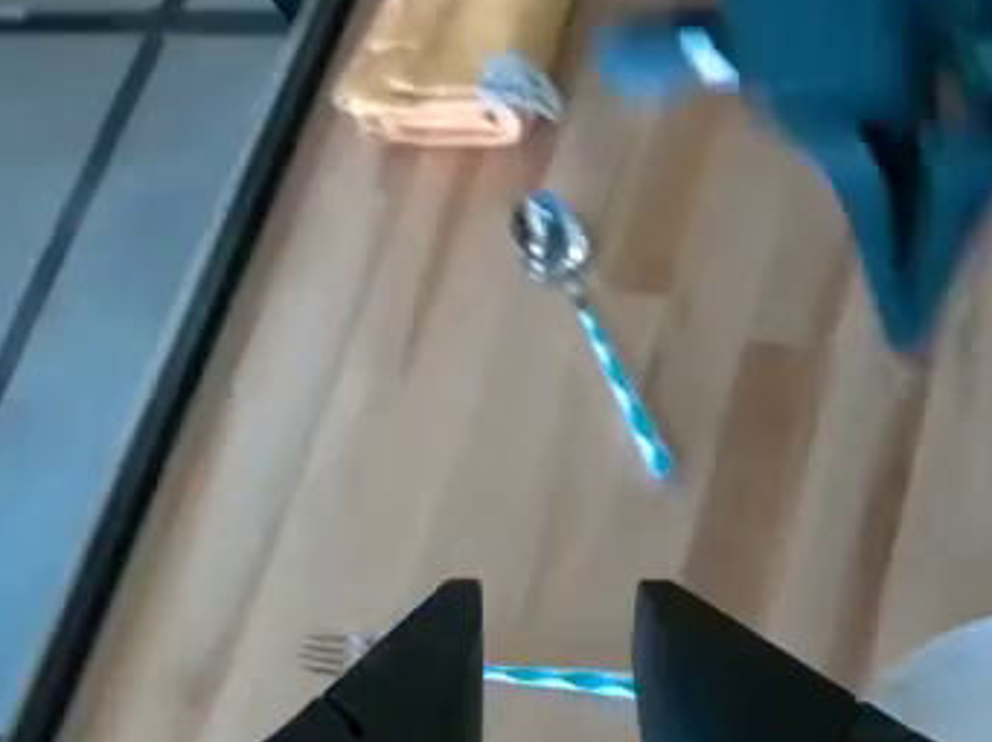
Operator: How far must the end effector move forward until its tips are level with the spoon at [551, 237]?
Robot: ~43.6 centimetres
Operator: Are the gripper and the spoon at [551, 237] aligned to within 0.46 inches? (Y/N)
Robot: N
